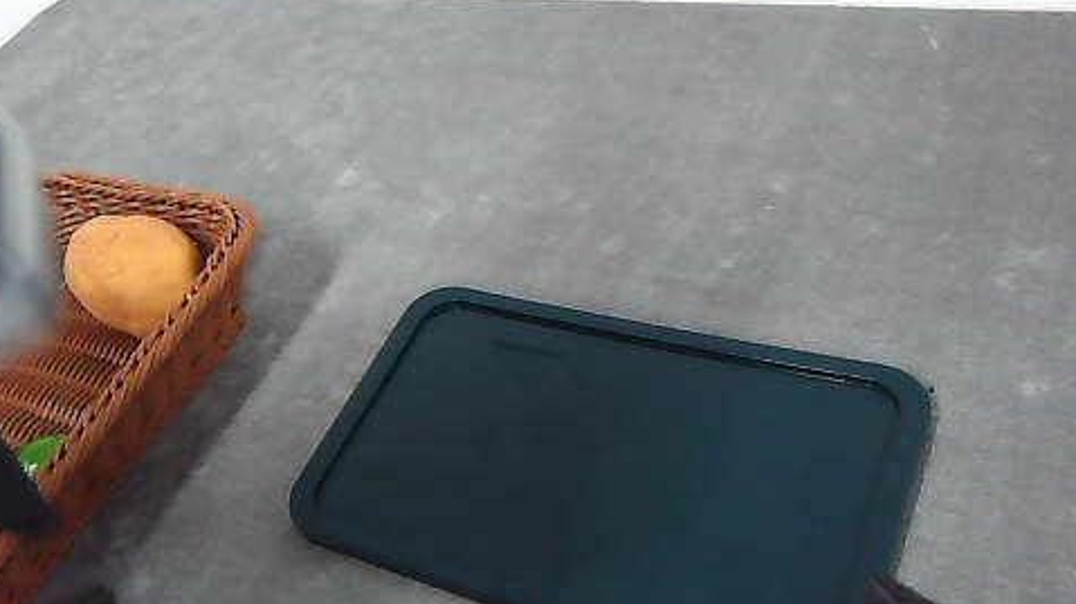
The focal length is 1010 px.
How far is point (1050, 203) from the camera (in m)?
0.51
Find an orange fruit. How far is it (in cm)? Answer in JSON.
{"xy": [129, 268], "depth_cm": 54.0}
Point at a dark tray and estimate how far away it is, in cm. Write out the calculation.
Pixel: (616, 486)
Edge pixels: (358, 388), (899, 556)
Size in the image = √((899 - 358)² + (556 - 388)²) = 566 px
Actual size ≈ 27.0 cm
Distance = focal length × actual size / size in the image = 1010 × 27.0 / 566 = 48.2 cm
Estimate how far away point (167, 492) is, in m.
0.53
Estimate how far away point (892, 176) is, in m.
0.54
